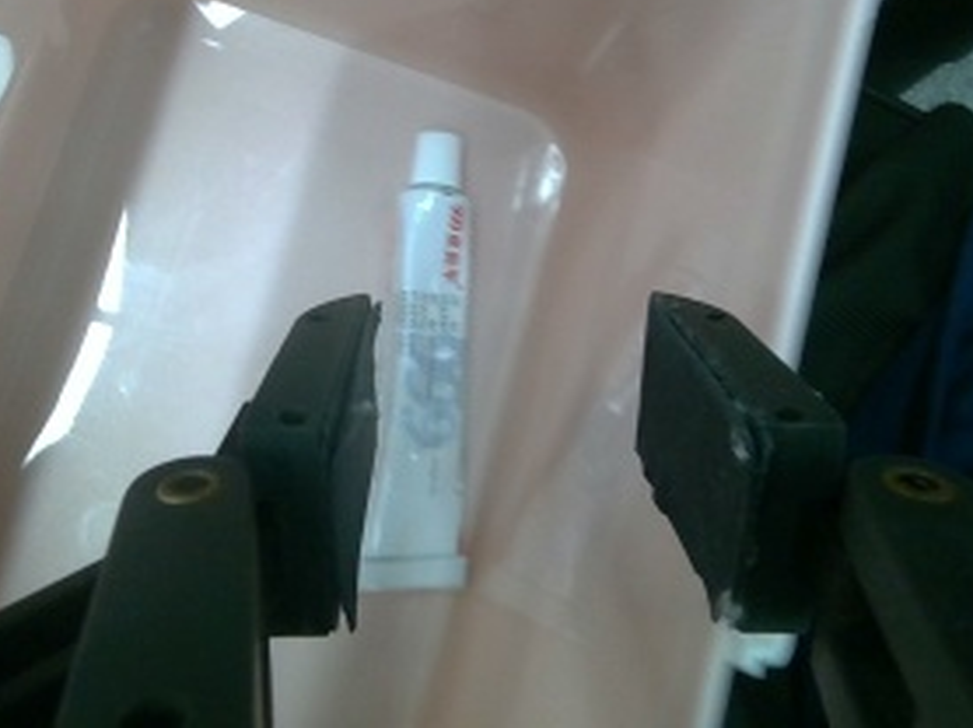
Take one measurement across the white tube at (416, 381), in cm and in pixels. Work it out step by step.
Actual size: about 13.1 cm
Edges: (412, 587), (421, 135)
Size in pixels = sqrt((421 - 412)^2 + (587 - 135)^2) = 452 px
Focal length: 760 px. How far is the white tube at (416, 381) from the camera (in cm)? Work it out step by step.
Distance from the camera = focal length * actual size / size in pixels = 760 * 13.1 / 452 = 22.0 cm
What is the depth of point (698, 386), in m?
0.083
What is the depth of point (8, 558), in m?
0.199
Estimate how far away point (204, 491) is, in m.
0.066
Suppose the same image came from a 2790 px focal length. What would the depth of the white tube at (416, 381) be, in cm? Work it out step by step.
Distance from the camera = focal length * actual size / size in pixels = 2790 * 13.1 / 452 = 80.9 cm
